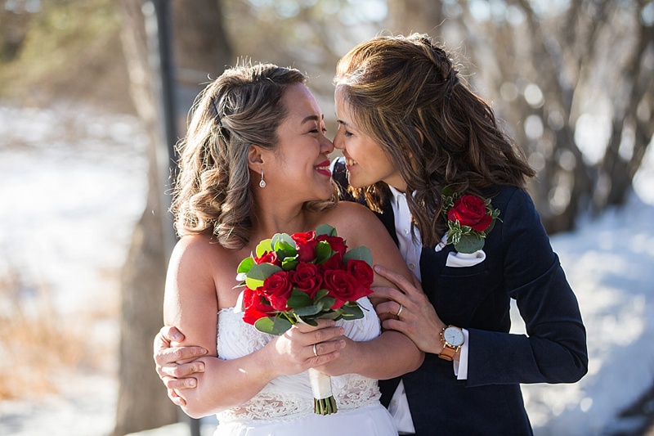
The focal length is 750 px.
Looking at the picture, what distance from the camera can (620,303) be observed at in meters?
5.58

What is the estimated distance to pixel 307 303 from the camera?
6.79 ft

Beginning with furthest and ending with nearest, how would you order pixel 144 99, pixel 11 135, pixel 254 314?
pixel 11 135 > pixel 144 99 > pixel 254 314

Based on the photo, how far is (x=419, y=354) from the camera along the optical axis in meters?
2.57

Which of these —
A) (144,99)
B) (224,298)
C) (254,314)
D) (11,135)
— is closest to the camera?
(254,314)

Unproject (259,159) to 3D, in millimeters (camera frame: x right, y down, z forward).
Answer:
(-249, -215, 2762)

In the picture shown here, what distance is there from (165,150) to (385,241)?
203cm

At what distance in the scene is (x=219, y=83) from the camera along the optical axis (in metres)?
2.77

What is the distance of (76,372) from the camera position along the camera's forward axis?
995 centimetres

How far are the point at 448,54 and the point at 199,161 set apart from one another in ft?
3.30

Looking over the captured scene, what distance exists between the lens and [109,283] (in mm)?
13023

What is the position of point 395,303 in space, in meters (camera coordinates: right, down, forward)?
(0.23, 0.29, 2.52)

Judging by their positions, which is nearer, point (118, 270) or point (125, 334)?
point (125, 334)

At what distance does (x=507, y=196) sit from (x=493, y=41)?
573cm

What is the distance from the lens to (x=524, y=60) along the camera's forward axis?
25.5ft

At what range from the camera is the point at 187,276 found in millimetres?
2604

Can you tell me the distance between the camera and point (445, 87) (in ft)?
8.58

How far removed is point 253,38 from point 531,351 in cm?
1000

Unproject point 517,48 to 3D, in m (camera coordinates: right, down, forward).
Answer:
(2.00, -1.77, 7.83)

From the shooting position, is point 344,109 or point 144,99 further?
point 144,99

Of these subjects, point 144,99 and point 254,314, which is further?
point 144,99

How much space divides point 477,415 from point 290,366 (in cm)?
78

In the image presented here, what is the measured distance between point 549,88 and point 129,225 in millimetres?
9211
